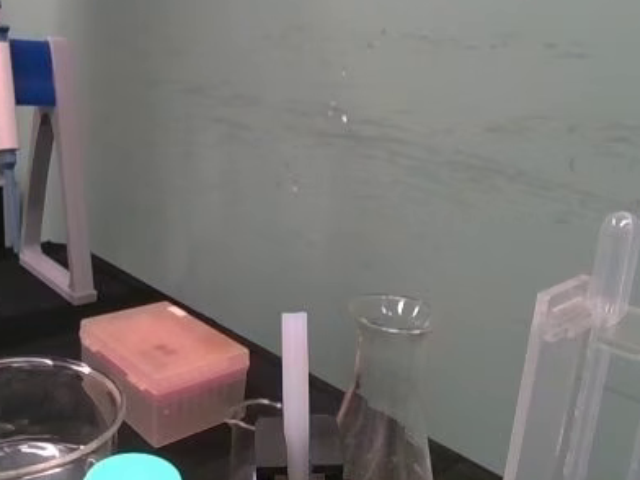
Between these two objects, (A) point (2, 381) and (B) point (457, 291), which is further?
(B) point (457, 291)

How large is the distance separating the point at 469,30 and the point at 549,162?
0.17 m

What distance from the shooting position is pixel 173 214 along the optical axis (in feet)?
3.89

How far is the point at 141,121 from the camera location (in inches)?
47.96

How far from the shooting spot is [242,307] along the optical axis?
1078 millimetres

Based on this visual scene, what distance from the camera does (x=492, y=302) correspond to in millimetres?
753

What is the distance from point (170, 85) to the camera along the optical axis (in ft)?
3.70

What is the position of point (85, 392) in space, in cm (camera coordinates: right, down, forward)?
(-11.1, 7.3, 29.9)

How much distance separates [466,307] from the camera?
777mm

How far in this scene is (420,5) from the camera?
0.76m

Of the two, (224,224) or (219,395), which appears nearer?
(219,395)

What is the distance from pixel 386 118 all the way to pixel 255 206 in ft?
0.96

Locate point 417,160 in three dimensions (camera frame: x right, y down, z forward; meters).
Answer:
(0.116, -0.097, 0.793)

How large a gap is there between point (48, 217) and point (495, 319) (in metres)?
1.22

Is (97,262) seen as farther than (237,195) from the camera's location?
No

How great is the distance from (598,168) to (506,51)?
156mm

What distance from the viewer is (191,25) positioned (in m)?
1.06
